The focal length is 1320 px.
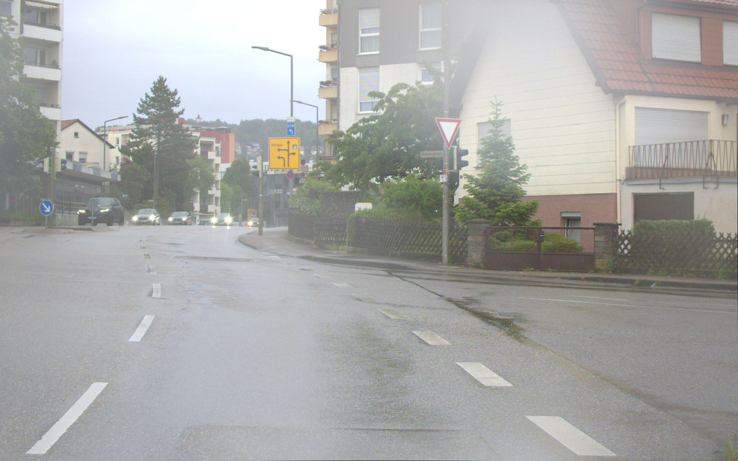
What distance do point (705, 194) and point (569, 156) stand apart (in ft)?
17.0

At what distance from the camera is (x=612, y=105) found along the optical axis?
1305 inches

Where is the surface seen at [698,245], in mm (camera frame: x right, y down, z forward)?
(6925, 405, 27509)

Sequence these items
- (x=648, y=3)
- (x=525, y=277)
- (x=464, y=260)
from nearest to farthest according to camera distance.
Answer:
(x=525, y=277), (x=464, y=260), (x=648, y=3)

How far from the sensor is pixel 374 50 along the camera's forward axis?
64918mm

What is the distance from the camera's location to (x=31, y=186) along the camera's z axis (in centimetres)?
7994

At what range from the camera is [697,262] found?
90.5ft

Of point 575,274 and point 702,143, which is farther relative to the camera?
point 702,143

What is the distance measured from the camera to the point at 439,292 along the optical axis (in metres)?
22.4

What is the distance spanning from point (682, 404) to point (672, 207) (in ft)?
71.1

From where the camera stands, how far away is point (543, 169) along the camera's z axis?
35.7 metres

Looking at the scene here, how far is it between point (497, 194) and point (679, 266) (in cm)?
535

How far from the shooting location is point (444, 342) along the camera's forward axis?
47.2 feet

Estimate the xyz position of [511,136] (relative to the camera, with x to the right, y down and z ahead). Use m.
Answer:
(4.09, -2.49, 37.13)

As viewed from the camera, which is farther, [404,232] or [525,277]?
[404,232]

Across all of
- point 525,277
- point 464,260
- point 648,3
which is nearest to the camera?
point 525,277

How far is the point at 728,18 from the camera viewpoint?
34731mm

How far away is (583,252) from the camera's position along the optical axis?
96.6ft

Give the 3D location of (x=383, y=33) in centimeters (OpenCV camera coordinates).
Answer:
(81, -936, 6458)

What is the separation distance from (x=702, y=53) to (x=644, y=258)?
834cm

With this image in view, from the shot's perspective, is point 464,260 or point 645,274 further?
point 464,260

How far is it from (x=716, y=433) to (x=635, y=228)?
23831mm

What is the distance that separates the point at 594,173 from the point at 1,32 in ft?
156
